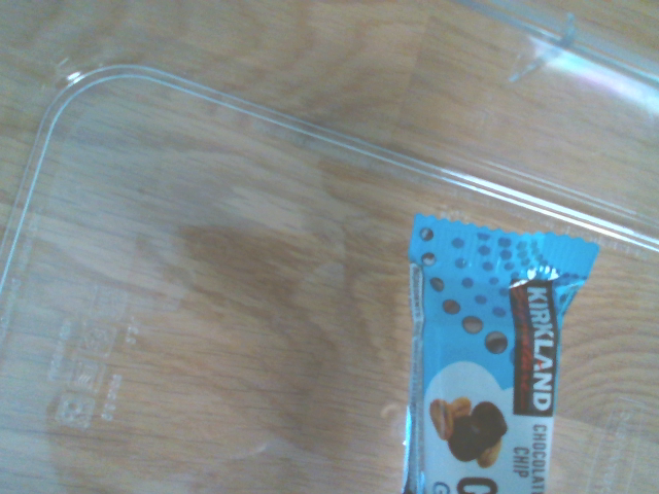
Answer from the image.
Prompt: Depth estimate for the point at 252,423, please. No need to be exact.
Response: 17 cm

Prompt: Taking depth into account, what's the distance between the point at 103,106 and the point at 252,423? No need to be exact.
Response: 9 cm

Prompt: Where along the depth axis is the point at 239,439, counting from the camera? No need to be exact.
Response: 17 cm

Prompt: How far is the point at 103,106 from me, looking through this camera? No need to be exact.
Response: 16 cm

Prompt: What's the camera's distance to the point at 224,364? No need to be exact.
Response: 17 cm

Prompt: The point at 205,411 — depth? No need to be exact.
Response: 17 cm

Prompt: Find the distance between the point at 239,439 and the point at 338,34. No need to be exact.
Response: 12 cm

